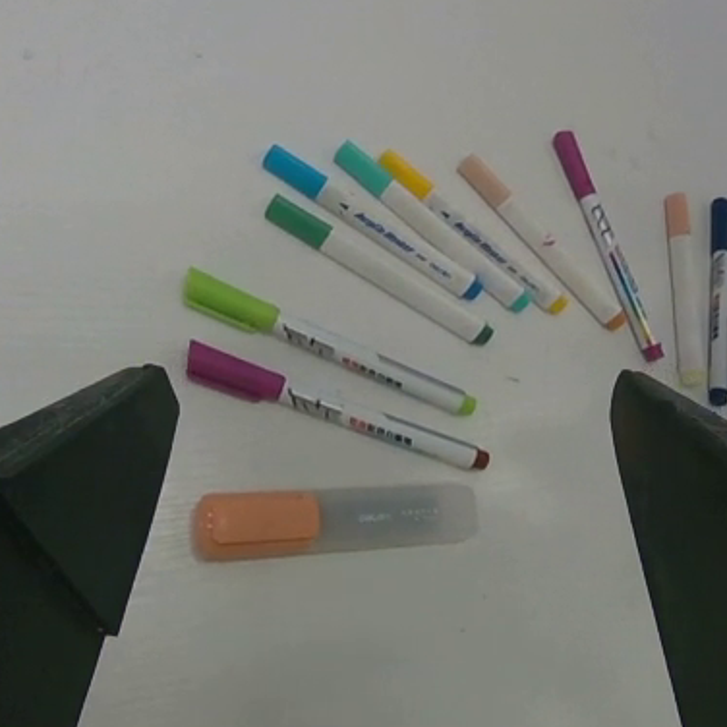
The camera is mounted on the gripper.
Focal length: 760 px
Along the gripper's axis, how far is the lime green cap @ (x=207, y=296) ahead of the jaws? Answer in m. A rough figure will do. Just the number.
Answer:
0.12
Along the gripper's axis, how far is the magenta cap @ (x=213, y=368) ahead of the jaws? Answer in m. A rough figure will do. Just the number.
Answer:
0.09
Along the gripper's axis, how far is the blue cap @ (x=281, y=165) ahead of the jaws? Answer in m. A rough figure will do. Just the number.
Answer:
0.19
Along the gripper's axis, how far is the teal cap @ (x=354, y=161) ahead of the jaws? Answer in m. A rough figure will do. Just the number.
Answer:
0.20
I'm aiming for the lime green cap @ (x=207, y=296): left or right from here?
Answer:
left
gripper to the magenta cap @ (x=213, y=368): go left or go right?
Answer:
left
